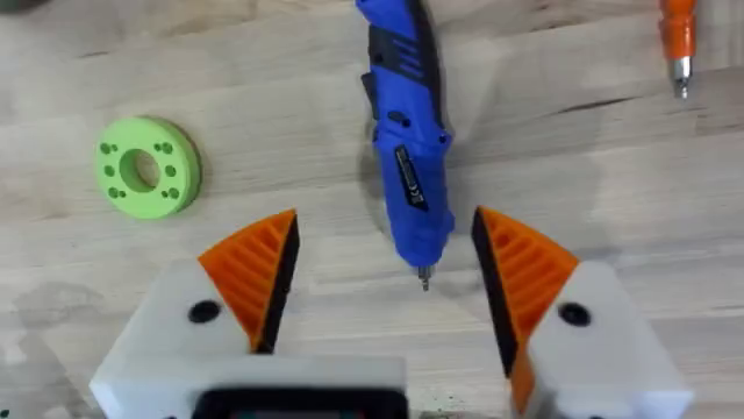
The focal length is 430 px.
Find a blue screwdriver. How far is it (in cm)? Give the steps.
Position in the image: (401, 82)
Endpoints: (375, 148), (450, 135)
Span in pixels = sqrt((450 - 375)^2 + (148 - 135)^2) = 76 px
Actual span ≈ 5.4 cm
Depth = focal length * actual span / span in pixels = 430 * 5.4 / 76 = 30.6 cm
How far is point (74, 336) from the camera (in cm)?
44.1
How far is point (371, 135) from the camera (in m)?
0.343
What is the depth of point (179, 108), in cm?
36.1
